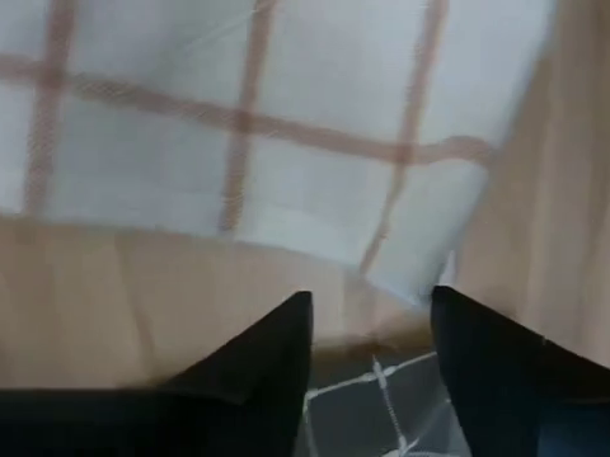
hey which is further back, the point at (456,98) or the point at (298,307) the point at (456,98)
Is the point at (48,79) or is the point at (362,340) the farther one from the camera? the point at (362,340)
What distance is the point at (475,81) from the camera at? 15.6 cm
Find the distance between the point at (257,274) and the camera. 17.3 cm
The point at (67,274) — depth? 16.7 cm
